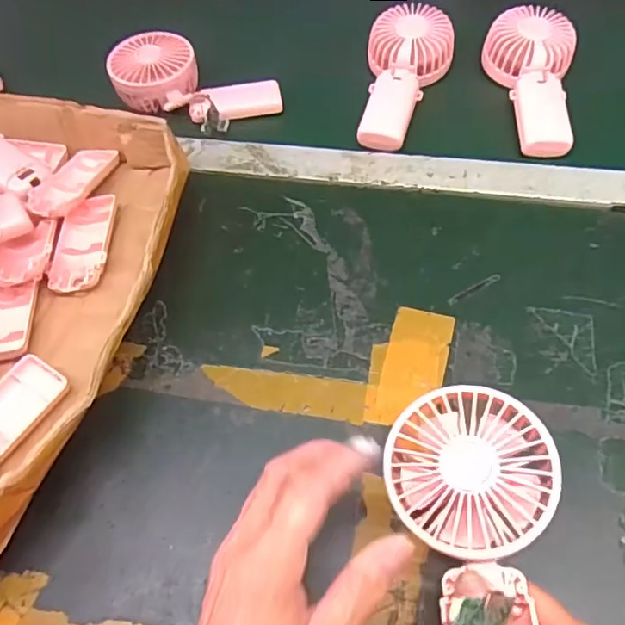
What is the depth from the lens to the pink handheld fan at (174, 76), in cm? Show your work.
Edge pixels: (106, 57), (282, 111)
Actual span across the line of sight ≈ 18.7 cm
Span in the image = sqrt((282 - 106)^2 + (111 - 57)^2) = 184 px
Focal length ≈ 560 px
Distance from the camera = focal length * actual span / span in the image = 560 * 18.7 / 184 = 56.9 cm
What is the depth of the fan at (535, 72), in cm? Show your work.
Edge pixels: (531, 5), (526, 156)
Actual span across the line of sight ≈ 14.5 cm
Span in the image = sqrt((531 - 526)^2 + (156 - 5)^2) = 151 px
Distance from the camera = focal length * actual span / span in the image = 560 * 14.5 / 151 = 53.8 cm
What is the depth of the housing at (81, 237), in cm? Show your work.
Edge pixels: (97, 195), (69, 293)
Actual span across the line of sight ≈ 8.5 cm
Span in the image = sqrt((97 - 69)^2 + (293 - 195)^2) = 102 px
Distance from the camera = focal length * actual span / span in the image = 560 * 8.5 / 102 = 46.7 cm
